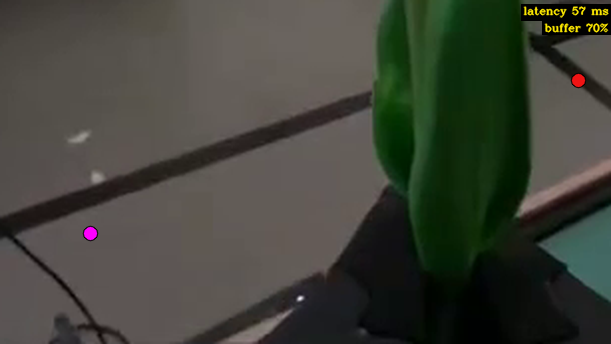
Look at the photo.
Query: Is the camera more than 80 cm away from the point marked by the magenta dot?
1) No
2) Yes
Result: 2
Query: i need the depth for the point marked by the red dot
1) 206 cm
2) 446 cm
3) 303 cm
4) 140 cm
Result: 1
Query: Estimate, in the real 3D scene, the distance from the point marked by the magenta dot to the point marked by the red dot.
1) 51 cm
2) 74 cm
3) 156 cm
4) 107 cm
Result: 3
